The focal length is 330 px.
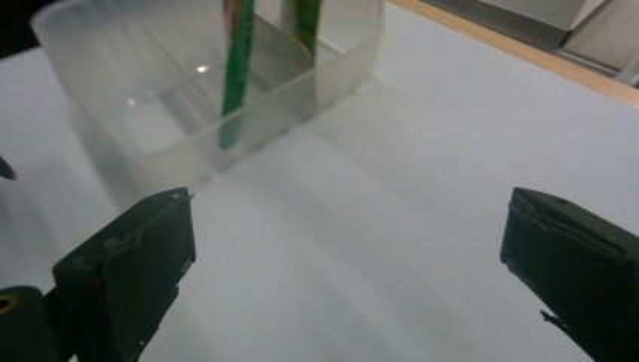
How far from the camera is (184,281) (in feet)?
0.666

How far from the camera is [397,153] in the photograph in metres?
0.252

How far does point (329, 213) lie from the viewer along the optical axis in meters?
0.224

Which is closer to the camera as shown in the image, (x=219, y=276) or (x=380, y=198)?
(x=219, y=276)

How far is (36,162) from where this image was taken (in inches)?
10.71

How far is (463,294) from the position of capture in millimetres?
186

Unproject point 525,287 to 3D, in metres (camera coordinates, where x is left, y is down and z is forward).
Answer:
(-0.119, 0.061, 0.186)

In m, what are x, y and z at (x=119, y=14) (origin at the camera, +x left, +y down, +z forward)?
(0.159, -0.134, 0.260)

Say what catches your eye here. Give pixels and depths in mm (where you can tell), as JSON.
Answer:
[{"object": "clear tub", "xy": [210, 128]}, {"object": "green pouch", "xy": [234, 68], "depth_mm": 204}]

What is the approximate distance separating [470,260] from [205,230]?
17.2cm

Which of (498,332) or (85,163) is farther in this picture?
(85,163)

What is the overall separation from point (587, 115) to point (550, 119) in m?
0.030

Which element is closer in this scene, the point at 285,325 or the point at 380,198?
the point at 285,325

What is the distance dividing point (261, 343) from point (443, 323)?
0.330ft

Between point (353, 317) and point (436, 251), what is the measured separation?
0.066 m

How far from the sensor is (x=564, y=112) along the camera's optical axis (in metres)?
0.266

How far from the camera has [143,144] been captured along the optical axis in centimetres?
27.6

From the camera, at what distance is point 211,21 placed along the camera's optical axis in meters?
0.306
